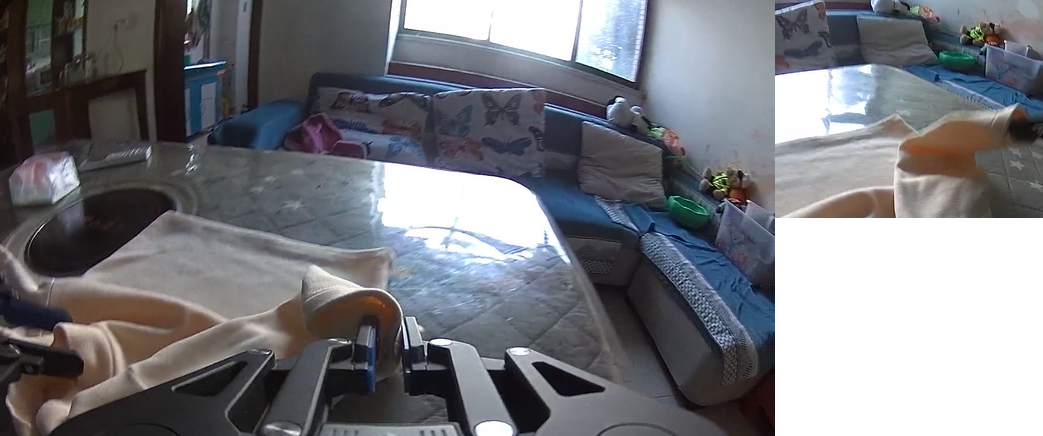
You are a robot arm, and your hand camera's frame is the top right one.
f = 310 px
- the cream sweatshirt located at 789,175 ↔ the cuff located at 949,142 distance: 15.6 cm
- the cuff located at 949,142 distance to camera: 28.7 cm
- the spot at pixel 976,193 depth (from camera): 24.7 cm
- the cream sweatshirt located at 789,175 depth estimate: 27.0 cm
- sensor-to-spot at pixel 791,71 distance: 175.5 cm
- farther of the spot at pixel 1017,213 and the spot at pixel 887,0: The spot at pixel 887,0
